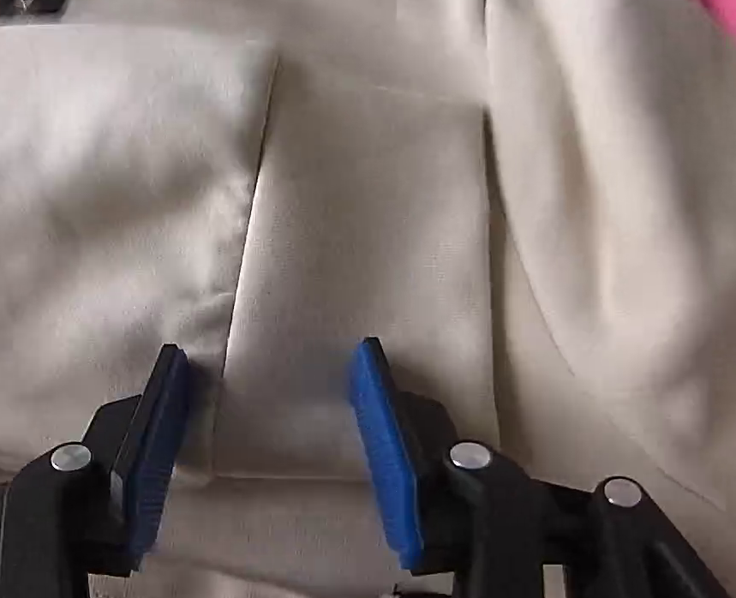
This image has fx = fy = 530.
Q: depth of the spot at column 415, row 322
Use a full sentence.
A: The spot at column 415, row 322 has a depth from the camera of 13.0 cm.
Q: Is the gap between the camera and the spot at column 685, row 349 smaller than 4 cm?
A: No
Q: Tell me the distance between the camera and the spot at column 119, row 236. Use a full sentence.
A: The z-distance from the camera to the spot at column 119, row 236 is 12.9 cm.
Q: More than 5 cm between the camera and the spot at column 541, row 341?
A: Yes
